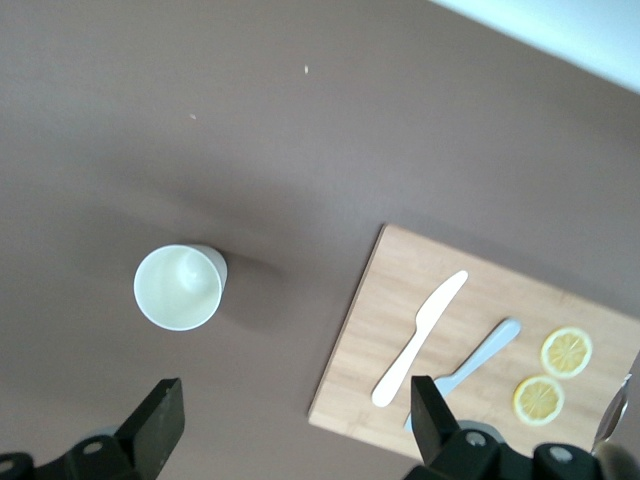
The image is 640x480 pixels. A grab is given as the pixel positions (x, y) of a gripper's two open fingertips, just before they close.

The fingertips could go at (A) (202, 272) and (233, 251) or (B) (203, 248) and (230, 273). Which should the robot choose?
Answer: A

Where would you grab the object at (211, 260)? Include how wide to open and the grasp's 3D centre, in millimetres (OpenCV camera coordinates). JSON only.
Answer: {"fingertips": [[205, 269], [229, 253]], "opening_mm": 28, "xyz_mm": [-100, 19, 369]}

